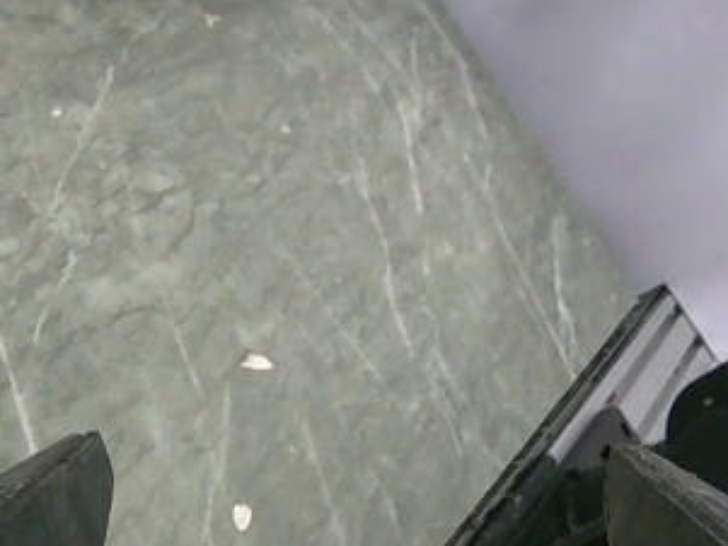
The surface at (x=49, y=298) or the surface at (x=255, y=247): which one is nearer the camera?
=> The surface at (x=49, y=298).
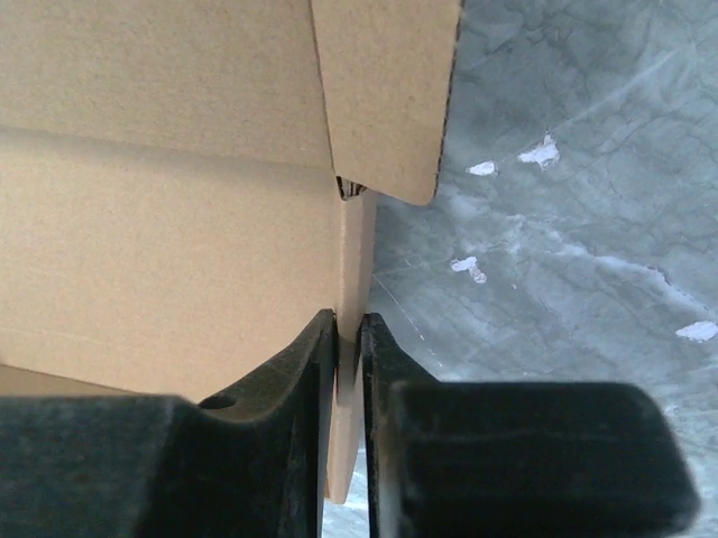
The surface at (x=313, y=498) or the surface at (x=701, y=370): which one is nearer the camera?
=> The surface at (x=313, y=498).
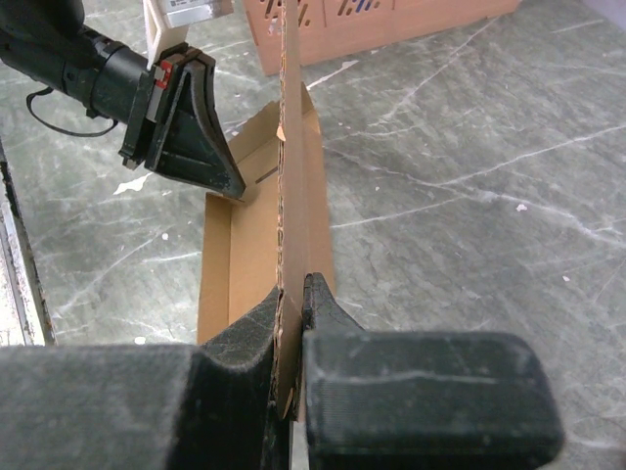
The surface at (x=384, y=258) or the surface at (x=467, y=363): which one is nearer the camera?
=> The surface at (x=467, y=363).
